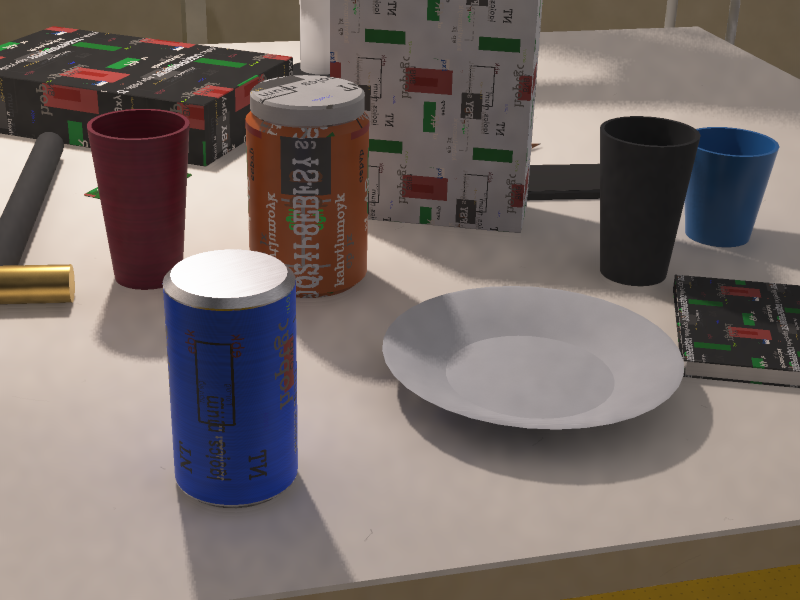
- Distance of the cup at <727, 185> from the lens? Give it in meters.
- About 0.944 m from the camera.
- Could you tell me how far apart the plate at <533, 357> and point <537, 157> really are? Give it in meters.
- Looks like 0.403 m.
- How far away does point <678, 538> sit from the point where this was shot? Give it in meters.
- Around 0.632 m.
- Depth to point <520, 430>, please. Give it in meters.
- Depth: 0.721 m.
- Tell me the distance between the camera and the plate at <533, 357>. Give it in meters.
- About 0.793 m.
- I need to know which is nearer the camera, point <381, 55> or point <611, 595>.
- Point <381, 55> is closest.
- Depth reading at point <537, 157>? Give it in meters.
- Somewhere near 1.156 m.
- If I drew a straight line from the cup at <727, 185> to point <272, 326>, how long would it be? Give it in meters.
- Roughly 0.473 m in a straight line.
